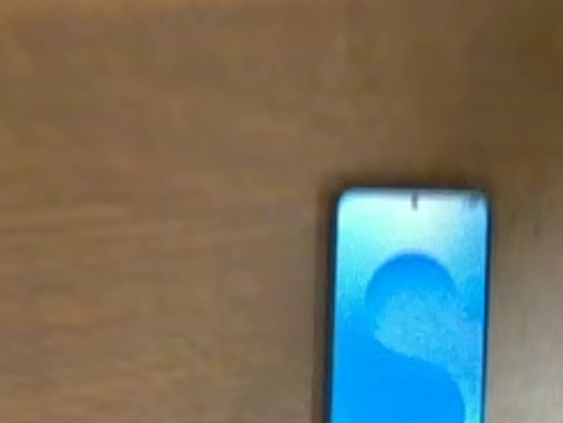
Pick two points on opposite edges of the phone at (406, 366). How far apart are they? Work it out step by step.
True span ~ 7.3 cm
Edge pixels: (331, 364), (483, 369)
Apparent span = sqrt((483 - 331)**2 + (369 - 364)**2) = 152 px
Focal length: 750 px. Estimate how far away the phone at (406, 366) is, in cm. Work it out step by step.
Depth = focal length * true span / apparent span = 750 * 7.3 / 152 = 36.0 cm
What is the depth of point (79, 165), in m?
0.319
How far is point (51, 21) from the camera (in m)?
0.318
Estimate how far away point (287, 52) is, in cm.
34.0
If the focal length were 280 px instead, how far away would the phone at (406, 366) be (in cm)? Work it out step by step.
Depth = focal length * true span / apparent span = 280 * 7.3 / 152 = 13.4 cm
